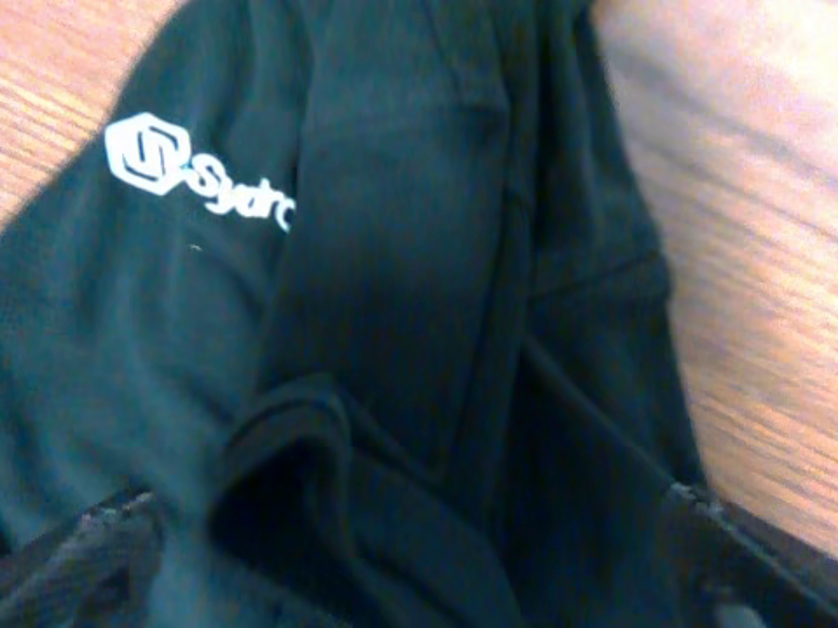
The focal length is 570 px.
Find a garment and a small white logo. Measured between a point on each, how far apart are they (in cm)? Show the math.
Garment: pixel (306, 321), depth ≈ 14.9 cm
Small white logo: pixel (154, 164), depth ≈ 16.2 cm
Difference across the image ≈ 6.4 cm
Depth difference = 16.2 - 14.9 = 1.3 cm
Total distance = sqrt(difference across the image^2 + depth difference^2) = sqrt(6.4^2 + 1.3^2) = 6.5 cm
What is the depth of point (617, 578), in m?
0.144
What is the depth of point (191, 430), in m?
0.146
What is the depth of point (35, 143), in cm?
18.3
